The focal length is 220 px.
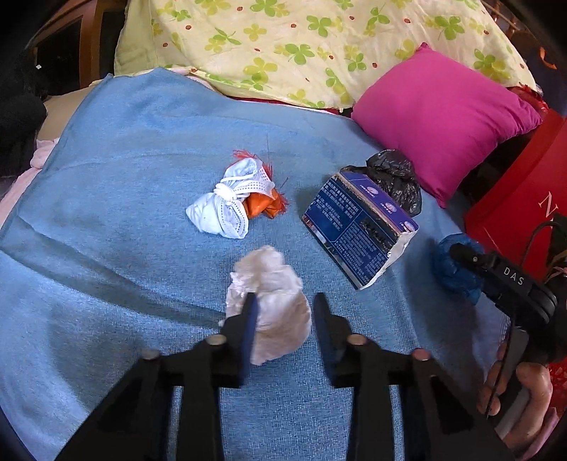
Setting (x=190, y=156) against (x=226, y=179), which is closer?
(x=226, y=179)

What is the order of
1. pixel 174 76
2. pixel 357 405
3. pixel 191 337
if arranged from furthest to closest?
pixel 174 76
pixel 191 337
pixel 357 405

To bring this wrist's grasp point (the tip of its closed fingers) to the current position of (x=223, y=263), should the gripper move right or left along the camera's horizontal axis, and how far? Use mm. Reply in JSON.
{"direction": "left", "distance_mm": 48}

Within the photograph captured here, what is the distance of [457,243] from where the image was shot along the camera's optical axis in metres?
0.18

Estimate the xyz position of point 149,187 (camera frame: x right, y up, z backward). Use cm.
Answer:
(-14.9, 6.3, -20.5)

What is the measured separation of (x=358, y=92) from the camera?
0.61m

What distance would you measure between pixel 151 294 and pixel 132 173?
0.554ft

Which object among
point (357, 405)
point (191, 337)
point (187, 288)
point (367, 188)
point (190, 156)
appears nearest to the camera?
point (357, 405)

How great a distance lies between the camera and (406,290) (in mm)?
190

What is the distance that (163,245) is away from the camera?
17.0cm

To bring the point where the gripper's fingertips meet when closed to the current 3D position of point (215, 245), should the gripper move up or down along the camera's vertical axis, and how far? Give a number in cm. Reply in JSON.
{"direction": "up", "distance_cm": 3.3}

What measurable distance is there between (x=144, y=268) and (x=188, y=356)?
4.61 inches

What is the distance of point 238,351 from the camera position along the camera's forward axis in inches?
2.87

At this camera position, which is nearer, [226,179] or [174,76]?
[226,179]

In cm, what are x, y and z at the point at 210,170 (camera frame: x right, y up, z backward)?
(-8.7, 8.8, -24.1)

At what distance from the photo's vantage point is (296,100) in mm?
552

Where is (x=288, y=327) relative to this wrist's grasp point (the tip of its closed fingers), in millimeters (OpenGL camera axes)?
(4, -11, 16)

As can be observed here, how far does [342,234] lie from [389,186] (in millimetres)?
92

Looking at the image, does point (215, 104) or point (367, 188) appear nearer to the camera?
point (367, 188)

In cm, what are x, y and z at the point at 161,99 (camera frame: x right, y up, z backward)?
(-23.5, 28.0, -30.6)

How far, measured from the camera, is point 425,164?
1.058 feet

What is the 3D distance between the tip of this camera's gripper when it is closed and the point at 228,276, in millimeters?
56

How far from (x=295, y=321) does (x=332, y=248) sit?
92 millimetres

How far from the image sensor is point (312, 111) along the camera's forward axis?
482 millimetres

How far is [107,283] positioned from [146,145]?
226 mm

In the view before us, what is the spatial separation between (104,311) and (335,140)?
0.43 metres

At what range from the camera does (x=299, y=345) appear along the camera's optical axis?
12.1 cm
